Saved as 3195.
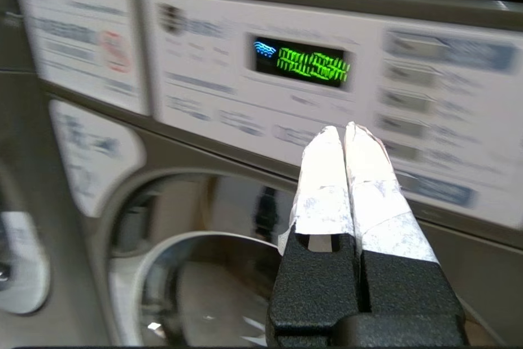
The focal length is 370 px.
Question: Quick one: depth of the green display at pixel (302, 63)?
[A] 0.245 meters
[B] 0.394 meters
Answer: A

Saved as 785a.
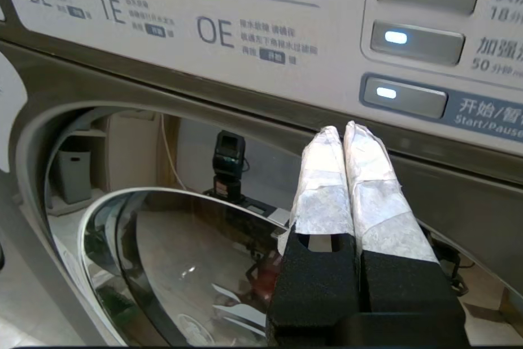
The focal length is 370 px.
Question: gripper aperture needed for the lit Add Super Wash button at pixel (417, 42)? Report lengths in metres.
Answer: 0.011 meters

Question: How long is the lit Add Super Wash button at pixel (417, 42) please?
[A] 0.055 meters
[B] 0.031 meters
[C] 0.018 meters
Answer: B

